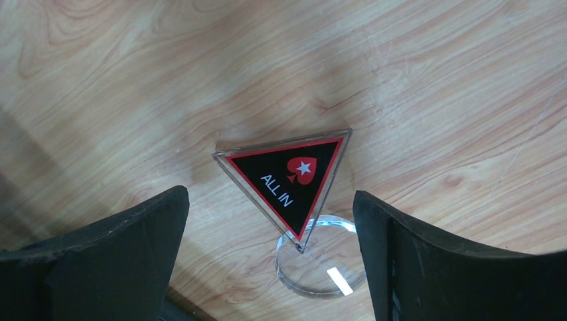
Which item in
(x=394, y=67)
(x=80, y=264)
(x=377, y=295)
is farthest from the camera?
(x=394, y=67)

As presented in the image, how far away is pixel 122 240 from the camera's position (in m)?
0.09

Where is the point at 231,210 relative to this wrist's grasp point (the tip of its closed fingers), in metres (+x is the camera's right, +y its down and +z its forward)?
(-0.022, 0.012, 0.016)

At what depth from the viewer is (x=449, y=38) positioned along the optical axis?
12.5 centimetres

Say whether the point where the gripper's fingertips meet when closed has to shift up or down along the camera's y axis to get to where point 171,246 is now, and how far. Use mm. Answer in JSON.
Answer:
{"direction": "down", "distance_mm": 21}

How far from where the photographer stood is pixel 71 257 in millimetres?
68

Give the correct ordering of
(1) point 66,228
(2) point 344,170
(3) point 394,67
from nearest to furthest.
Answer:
(3) point 394,67 → (2) point 344,170 → (1) point 66,228

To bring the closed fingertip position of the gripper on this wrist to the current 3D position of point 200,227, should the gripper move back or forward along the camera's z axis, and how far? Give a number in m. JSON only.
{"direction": "forward", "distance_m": 0.022}

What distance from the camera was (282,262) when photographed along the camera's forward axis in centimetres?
17.3

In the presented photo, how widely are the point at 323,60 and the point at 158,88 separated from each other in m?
0.08

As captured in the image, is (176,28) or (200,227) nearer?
(176,28)

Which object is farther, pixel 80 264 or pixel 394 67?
pixel 394 67

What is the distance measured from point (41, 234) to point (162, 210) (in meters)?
0.12

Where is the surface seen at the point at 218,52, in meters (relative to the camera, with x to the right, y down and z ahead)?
(-0.028, -0.049, 0.131)

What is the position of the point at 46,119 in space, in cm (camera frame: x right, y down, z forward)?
(-12.1, -2.0, 14.7)

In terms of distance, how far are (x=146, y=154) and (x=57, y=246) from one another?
84 mm

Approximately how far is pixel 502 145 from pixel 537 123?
0.02 meters

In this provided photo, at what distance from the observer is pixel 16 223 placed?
17.4 cm

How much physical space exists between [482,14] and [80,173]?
213 mm

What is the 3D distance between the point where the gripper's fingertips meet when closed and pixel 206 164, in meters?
0.04

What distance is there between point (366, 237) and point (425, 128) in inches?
2.49

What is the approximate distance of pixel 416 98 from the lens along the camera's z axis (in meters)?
0.14

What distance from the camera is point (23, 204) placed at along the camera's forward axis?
0.17 meters

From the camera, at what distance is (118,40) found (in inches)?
5.13

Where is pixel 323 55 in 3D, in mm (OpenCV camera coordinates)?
(20, -47, 130)

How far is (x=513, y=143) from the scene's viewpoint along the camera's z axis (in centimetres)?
14.4
